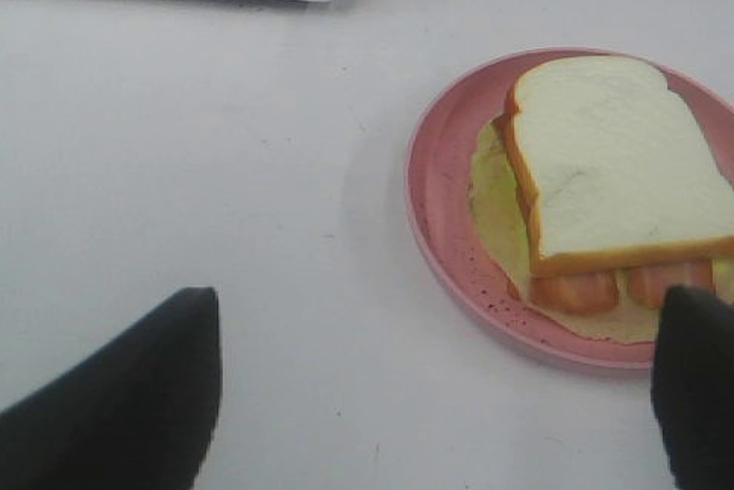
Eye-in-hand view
How far forward until the jaws are level with the round pink plate seen at (x=442, y=210)?
a) 0.28 m
b) 0.14 m
c) 1.15 m
d) 0.57 m
Answer: a) 0.28 m
